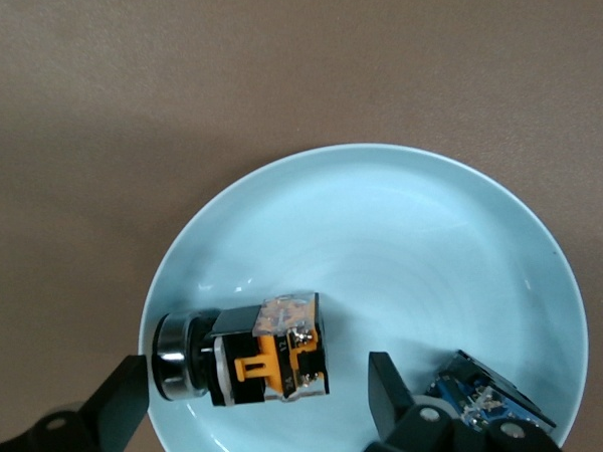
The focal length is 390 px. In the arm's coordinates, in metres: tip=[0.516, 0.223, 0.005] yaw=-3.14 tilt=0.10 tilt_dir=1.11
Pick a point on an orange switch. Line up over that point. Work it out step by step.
Orange switch: at (251, 361)
Where the gripper would land: (260, 362)
Error right in the image: about -0.001 m
Error up in the image: about 0.012 m
Image right, in the arm's axes = (cos(yaw), sin(yaw)) = (cos(-3.14), sin(-3.14)) = (-1.000, -0.002)
Image up, in the arm's axes = (-sin(yaw), cos(yaw)) = (0.002, -1.000)
Move = error right * image right + error up * image up = -0.001 * (-1.000, -0.002) + 0.012 * (0.002, -1.000) = (0.001, -0.012) m
Target = tip + move = (0.516, 0.223) + (0.001, -0.012) = (0.517, 0.211) m
Distance to move = sqrt(0.001^2 + (-0.012)^2) = 0.012 m
Lined up before the move (within 0.02 m)? 0.012 < 0.02, so yes
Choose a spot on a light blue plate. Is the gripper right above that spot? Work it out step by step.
Light blue plate: at (382, 231)
Where the gripper would land: (260, 362)
Error right in the image: about 0.053 m
Error up in the image: about 0.053 m
Image right, in the arm's axes = (cos(yaw), sin(yaw)) = (cos(-3.14), sin(-3.14)) = (-1.000, -0.002)
Image up, in the arm's axes = (-sin(yaw), cos(yaw)) = (0.002, -1.000)
Move = error right * image right + error up * image up = 0.053 * (-1.000, -0.002) + 0.053 * (0.002, -1.000) = (-0.053, -0.053) m
Target = tip + move = (0.516, 0.223) + (-0.053, -0.053) = (0.463, 0.170) m
Distance to move = sqrt((-0.053)^2 + (-0.053)^2) = 0.075 m
Lined up (within 0.02 m)? 0.075 >= 0.02, so no
